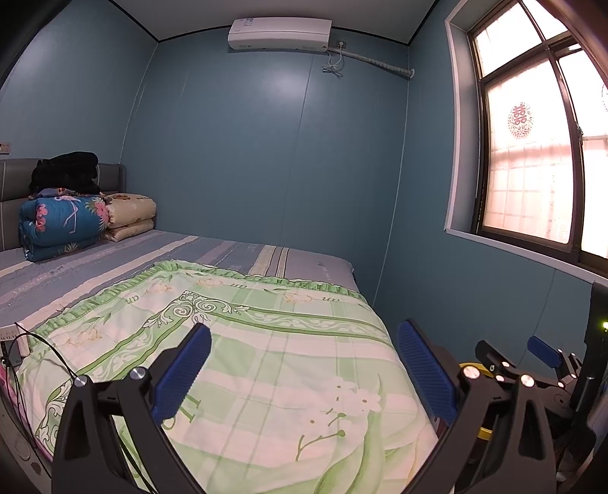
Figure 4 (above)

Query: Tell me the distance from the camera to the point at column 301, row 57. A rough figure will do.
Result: 149 cm
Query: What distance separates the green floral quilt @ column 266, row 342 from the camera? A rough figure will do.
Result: 57 cm
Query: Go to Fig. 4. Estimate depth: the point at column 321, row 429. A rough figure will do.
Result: 32 cm
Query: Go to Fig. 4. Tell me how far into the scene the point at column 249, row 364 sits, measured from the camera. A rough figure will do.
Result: 48 cm
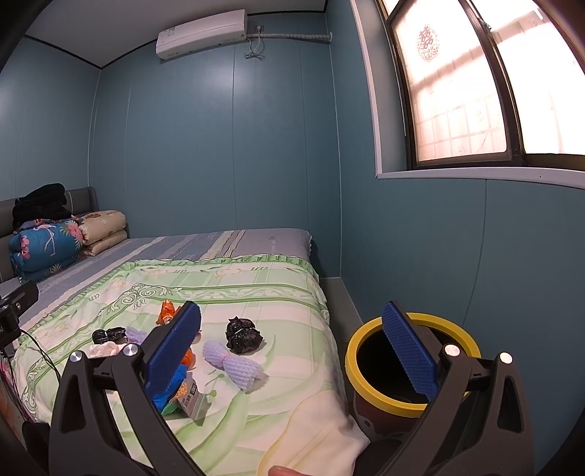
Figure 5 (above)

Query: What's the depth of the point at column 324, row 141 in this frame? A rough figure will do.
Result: 169 cm
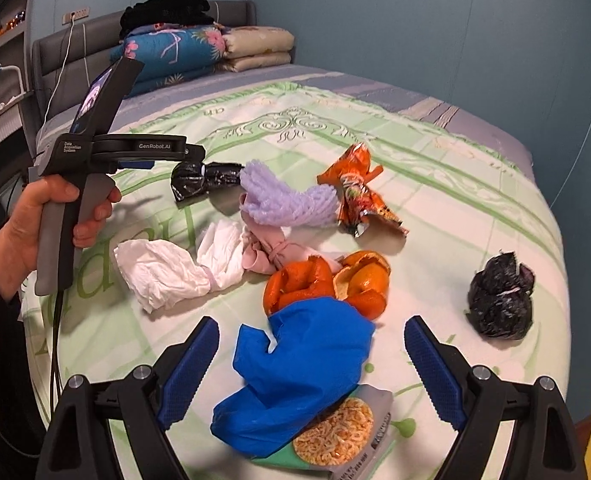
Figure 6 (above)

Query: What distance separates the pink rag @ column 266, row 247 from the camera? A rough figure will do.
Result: 23 cm
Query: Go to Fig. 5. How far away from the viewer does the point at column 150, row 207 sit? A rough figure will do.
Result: 182 cm
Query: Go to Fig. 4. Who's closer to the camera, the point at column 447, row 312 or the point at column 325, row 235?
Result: the point at column 447, row 312
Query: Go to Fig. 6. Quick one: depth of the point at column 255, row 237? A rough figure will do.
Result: 24 cm
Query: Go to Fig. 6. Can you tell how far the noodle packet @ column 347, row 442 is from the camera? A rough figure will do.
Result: 10 cm
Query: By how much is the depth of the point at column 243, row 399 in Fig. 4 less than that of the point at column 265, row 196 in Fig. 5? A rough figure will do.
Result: 143 cm
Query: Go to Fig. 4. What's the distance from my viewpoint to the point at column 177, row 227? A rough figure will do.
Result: 188 cm
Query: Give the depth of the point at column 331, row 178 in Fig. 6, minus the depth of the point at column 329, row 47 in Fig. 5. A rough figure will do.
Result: -113 cm
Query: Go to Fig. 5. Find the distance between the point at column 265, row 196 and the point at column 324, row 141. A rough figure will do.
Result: 66 cm
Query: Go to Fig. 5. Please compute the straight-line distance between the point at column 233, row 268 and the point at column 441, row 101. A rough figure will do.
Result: 106 cm
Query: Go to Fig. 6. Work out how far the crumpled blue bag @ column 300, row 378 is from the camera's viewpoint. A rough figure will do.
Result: 12 cm
